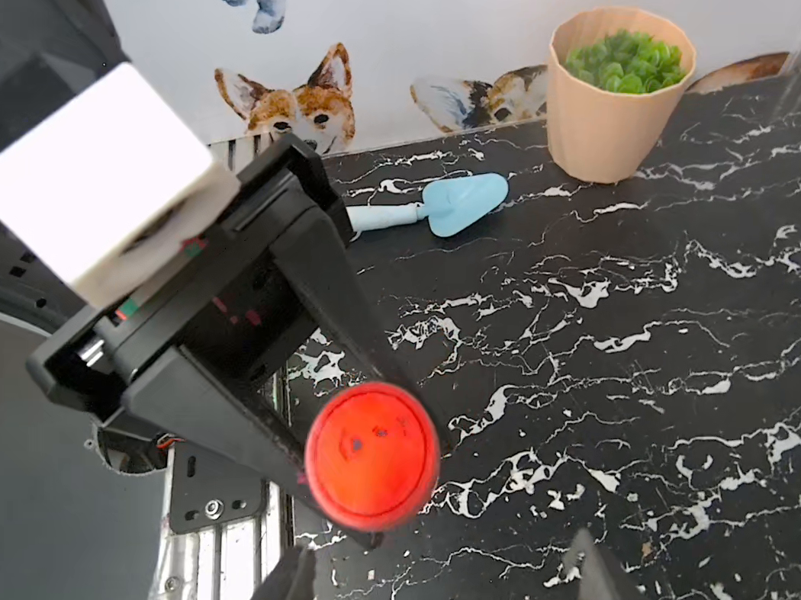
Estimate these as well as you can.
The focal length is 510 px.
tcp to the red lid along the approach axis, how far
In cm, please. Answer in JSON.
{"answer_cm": 3.5}
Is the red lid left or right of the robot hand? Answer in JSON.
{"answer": "left"}
